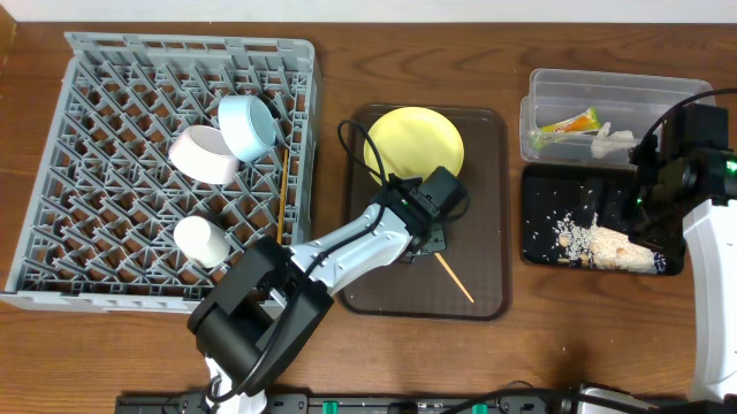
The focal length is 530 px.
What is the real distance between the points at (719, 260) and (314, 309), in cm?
34.8
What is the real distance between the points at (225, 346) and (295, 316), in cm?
7.5
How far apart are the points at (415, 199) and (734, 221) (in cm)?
35.3
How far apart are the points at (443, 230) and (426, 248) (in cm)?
3.9
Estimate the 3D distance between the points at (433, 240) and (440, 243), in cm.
1.1
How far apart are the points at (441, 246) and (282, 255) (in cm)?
37.8
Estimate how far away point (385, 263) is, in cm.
61.8
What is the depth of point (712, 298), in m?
0.446
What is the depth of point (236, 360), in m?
0.469
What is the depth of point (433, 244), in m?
0.808
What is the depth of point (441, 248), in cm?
80.5
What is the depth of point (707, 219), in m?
0.464
